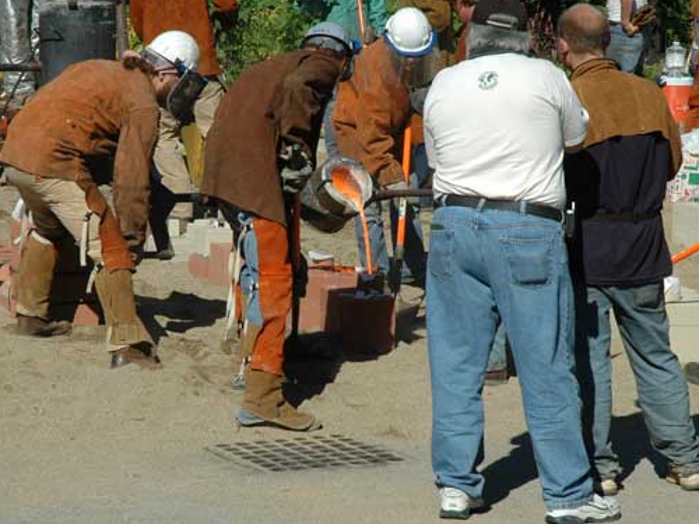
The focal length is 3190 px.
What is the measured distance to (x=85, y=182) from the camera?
15.0 metres

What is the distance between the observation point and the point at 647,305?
1134cm

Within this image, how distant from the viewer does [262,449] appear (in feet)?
42.9

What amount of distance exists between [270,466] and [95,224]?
2.62 metres

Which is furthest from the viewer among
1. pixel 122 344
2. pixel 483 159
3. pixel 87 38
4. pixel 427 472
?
pixel 87 38

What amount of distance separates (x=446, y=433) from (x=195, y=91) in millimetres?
4395

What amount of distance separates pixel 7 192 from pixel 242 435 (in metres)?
10.1

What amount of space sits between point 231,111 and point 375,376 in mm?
2076

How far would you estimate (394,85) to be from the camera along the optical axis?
1670 cm

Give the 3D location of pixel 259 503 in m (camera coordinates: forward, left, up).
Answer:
(11.35, 0.32, -0.86)

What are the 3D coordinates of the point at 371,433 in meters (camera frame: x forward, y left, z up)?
(13.67, -0.09, -0.74)

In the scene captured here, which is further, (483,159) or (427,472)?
(427,472)

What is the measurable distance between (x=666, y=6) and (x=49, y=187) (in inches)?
1120

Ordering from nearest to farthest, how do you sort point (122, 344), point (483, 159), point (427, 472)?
1. point (483, 159)
2. point (427, 472)
3. point (122, 344)

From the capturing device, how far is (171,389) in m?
14.5

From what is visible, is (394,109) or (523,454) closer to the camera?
(523,454)

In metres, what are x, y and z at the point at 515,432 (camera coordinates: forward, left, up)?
(13.72, -0.71, -0.73)

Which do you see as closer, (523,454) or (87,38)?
(523,454)

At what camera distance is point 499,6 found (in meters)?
10.7

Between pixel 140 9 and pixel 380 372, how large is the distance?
4706mm

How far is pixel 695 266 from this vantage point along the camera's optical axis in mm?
20399

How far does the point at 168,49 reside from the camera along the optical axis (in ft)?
48.3

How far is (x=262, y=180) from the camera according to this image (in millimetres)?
13648
